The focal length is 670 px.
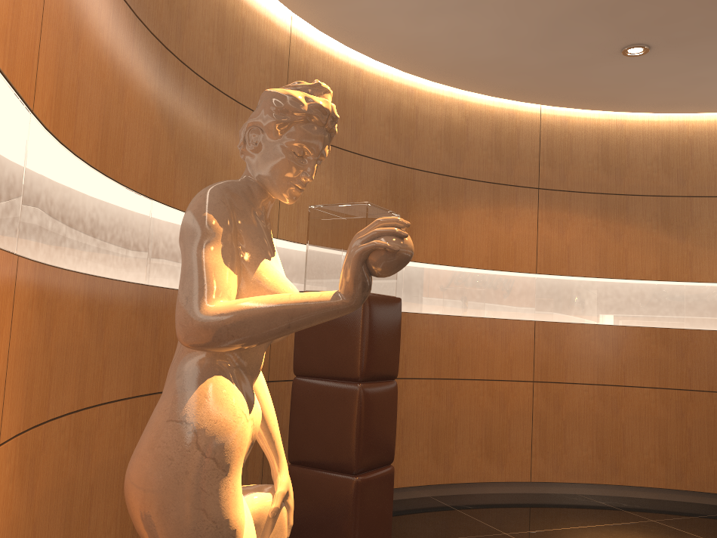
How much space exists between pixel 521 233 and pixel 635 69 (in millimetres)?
1563

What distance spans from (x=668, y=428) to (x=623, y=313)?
102 cm

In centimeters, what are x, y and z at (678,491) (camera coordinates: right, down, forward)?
(271, 188, 571)

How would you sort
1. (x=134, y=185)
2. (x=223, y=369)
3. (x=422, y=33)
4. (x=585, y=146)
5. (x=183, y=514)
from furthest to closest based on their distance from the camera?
1. (x=585, y=146)
2. (x=422, y=33)
3. (x=134, y=185)
4. (x=223, y=369)
5. (x=183, y=514)

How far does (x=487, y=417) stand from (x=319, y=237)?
257 centimetres

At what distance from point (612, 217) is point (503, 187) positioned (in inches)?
40.6

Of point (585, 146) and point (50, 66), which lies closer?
point (50, 66)

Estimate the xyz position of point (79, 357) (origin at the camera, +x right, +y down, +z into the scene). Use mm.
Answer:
(-1045, 332, 2495)

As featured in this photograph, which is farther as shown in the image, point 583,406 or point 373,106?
point 583,406

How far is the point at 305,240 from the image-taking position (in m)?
4.58

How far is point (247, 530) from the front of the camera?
1387 mm

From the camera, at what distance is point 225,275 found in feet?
4.07

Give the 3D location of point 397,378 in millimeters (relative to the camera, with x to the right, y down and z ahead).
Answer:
(301, 850, 5192)

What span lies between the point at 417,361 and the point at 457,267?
86 centimetres

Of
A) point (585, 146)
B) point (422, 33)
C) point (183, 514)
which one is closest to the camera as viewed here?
point (183, 514)

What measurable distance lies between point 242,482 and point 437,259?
238 centimetres

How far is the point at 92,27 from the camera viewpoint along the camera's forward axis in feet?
7.96

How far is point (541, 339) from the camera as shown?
575 centimetres

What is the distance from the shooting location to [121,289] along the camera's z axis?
2.86 m

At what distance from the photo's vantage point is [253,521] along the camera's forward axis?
56.6 inches

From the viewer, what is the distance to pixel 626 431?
5745 mm

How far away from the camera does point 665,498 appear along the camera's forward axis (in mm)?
5719

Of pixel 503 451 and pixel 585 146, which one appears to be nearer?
pixel 503 451
